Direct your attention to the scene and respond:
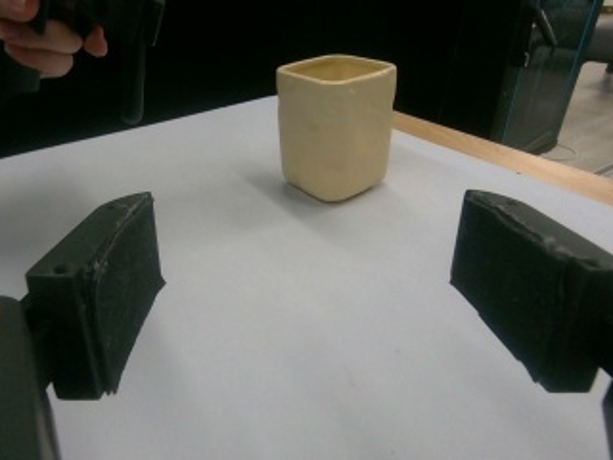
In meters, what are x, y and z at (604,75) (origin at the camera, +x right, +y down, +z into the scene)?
(2.344, -1.219, 3.438)

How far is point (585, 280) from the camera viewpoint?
0.248ft

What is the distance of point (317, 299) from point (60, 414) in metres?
0.161

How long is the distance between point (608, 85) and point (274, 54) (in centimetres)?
320.8

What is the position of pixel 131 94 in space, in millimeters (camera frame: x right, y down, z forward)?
(-103, -79, 237)

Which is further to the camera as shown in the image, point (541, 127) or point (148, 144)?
point (541, 127)

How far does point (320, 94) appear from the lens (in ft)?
1.071

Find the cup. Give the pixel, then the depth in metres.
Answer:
(338, 123), 0.336 metres

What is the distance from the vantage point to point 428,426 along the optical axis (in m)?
0.204

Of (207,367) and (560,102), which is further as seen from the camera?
(560,102)

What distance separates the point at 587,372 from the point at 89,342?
9.2cm

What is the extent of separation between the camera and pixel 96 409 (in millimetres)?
211

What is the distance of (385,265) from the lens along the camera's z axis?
31.0cm

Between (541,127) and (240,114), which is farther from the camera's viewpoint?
(541,127)

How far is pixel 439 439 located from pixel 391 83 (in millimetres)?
269

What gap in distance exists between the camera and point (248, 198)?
1.307 feet

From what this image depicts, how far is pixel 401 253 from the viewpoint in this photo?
32.2cm

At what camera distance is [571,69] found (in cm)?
196.2
